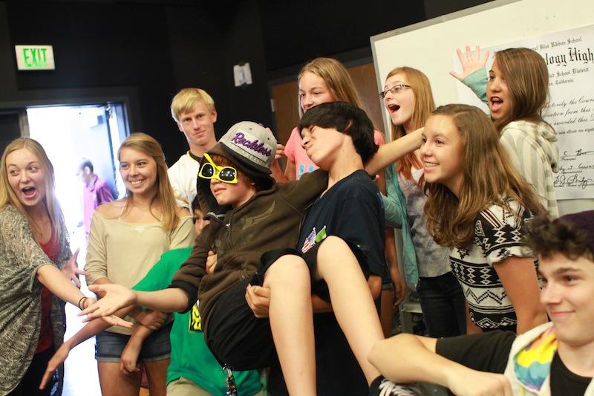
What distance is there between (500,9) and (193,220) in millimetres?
1902

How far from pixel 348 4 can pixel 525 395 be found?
485cm

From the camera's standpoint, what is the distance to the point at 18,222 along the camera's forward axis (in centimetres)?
283

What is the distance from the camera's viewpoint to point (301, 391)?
170 centimetres

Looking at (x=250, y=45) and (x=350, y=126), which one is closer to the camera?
(x=350, y=126)

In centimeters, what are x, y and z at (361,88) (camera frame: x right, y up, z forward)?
(58, 97, 566)

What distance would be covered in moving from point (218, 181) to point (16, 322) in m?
1.21

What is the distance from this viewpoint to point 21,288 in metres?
2.80

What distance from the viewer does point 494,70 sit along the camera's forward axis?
2.49 meters

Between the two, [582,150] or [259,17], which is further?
[259,17]

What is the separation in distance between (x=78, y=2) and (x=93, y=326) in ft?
14.5

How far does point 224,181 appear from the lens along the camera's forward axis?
7.65 feet

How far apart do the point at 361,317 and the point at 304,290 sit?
0.19 meters

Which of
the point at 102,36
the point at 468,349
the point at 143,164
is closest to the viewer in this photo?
the point at 468,349

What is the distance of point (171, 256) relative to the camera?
105 inches

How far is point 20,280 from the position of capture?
2783 millimetres

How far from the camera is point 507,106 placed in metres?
2.47

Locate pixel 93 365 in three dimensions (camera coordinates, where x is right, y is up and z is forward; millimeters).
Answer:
(-1829, -1505, 5742)

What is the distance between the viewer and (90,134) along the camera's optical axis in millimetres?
6812

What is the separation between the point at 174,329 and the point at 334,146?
3.36 ft

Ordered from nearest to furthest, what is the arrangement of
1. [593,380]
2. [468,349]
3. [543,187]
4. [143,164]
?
[593,380]
[468,349]
[543,187]
[143,164]

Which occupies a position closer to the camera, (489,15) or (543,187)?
(543,187)

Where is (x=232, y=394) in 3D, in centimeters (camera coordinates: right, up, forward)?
(-22, -68, 221)
